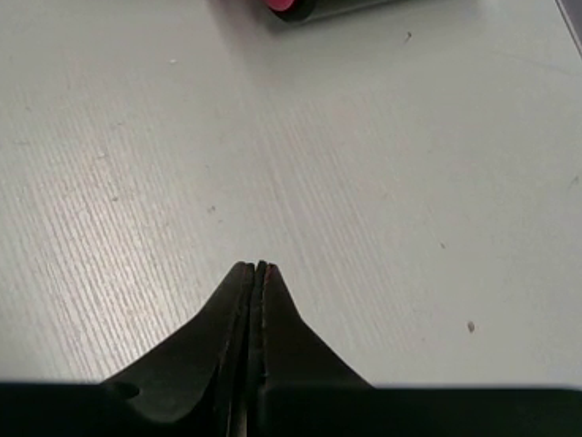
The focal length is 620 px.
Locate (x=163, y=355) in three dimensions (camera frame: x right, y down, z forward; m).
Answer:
(-0.019, 0.020, 0.091)

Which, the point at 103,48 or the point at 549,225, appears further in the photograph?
the point at 549,225

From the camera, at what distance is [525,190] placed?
17.93 inches

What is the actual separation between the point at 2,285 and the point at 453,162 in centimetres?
29.6

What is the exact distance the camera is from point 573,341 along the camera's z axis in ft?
1.448

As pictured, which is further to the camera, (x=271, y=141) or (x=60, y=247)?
(x=271, y=141)

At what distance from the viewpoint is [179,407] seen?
6.8cm

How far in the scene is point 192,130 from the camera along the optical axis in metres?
0.356

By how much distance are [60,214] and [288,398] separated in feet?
1.001

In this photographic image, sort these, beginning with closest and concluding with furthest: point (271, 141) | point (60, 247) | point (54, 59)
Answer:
point (60, 247), point (54, 59), point (271, 141)

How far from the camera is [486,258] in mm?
425

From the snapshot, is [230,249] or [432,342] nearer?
[230,249]

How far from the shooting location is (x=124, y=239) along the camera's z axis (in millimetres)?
326

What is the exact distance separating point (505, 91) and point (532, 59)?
4.7cm

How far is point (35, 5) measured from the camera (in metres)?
0.335

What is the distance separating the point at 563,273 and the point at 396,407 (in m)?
0.462

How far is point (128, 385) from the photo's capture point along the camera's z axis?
0.257 ft

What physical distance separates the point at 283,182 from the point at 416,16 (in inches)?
6.91

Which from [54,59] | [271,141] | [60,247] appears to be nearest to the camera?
[60,247]

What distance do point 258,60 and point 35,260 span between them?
0.179 m

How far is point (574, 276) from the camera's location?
0.457 m

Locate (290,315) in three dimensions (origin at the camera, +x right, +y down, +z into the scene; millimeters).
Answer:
(0, 17, 111)

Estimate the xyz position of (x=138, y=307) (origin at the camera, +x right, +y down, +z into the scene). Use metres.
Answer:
(-0.079, 0.046, 0.321)
